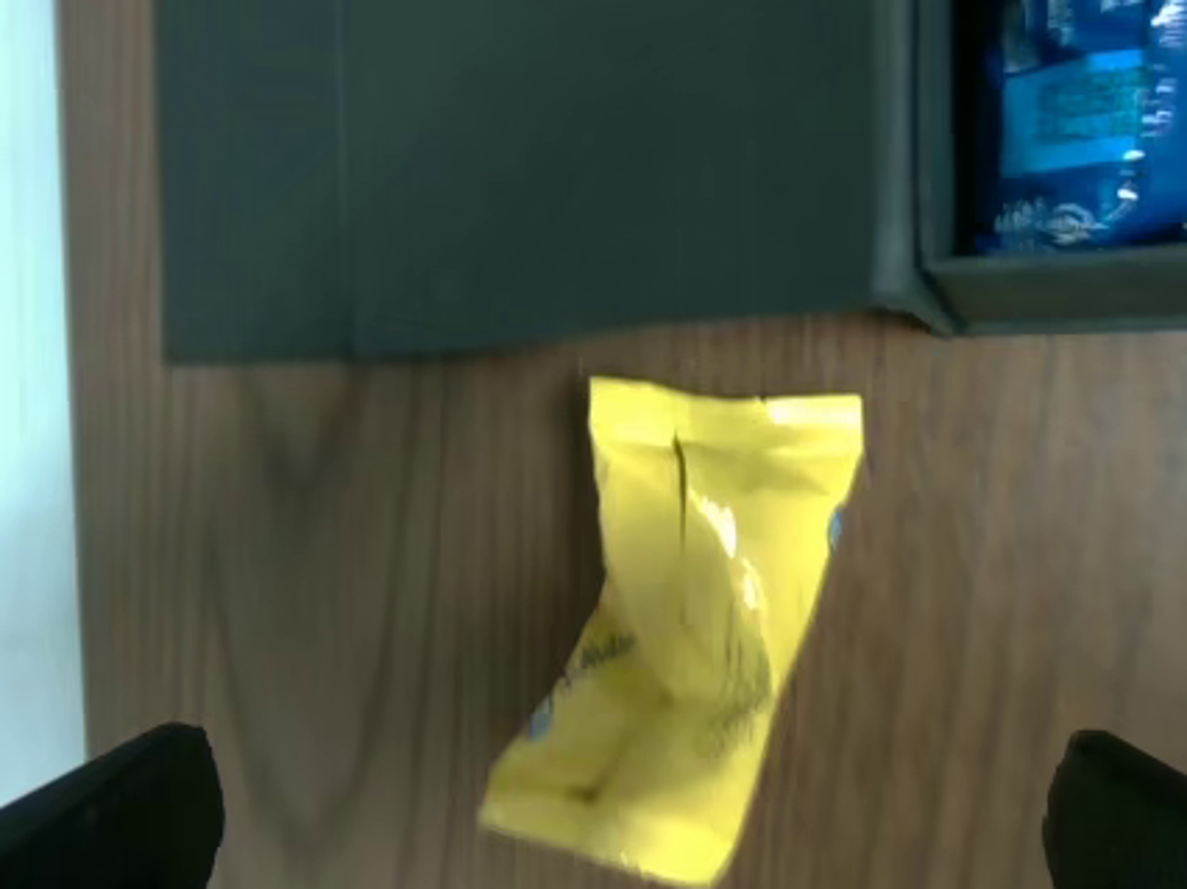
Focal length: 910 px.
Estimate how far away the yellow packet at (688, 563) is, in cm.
20.8
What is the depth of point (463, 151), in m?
0.217
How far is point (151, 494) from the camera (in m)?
0.307
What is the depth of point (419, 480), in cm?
26.3
